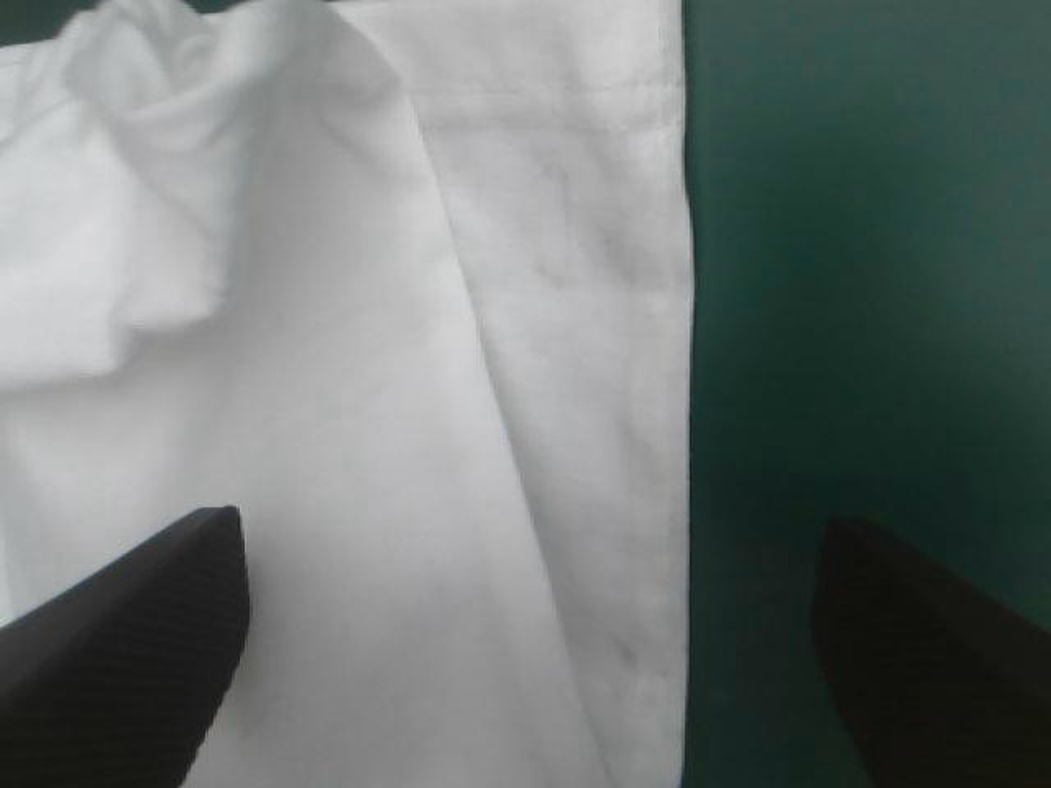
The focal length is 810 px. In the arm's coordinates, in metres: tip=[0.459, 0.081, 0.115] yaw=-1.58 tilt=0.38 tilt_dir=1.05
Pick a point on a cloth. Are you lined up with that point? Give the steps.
Cloth: pixel (345, 261)
Spot straight below the gripper: (574, 514)
Error right in the picture ≈ -0.045 m
Error up in the picture ≈ 0.043 m
Picture right, in the arm's axes = (cos(yaw), sin(yaw)) = (cos(-1.58), sin(-1.58)) = (-0.009, -1.000)
Picture up, in the arm's axes = (-sin(yaw), cos(yaw)) = (1.000, -0.009)
Move = error right × picture right + error up × picture up = -0.045 × (-0.009, -1.000) + 0.043 × (1.000, -0.009) = (0.043, 0.045) m
New position = tip + move = (0.459, 0.081) + (0.043, 0.045) = (0.502, 0.126) m
Length of the move = √(0.043² + 0.045²) = 0.062 m
Lined up (within 0.02 m)? 0.062 ≥ 0.02, so no
